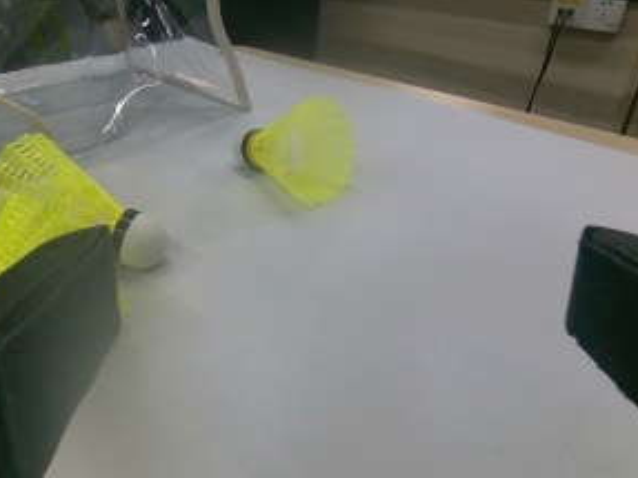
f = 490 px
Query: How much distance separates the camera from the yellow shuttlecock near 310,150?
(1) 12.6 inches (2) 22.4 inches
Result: 1
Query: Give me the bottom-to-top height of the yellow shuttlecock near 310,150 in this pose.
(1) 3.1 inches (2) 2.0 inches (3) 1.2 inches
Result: 2
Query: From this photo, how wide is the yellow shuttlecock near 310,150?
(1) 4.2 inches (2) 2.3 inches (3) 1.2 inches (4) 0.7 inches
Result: 2
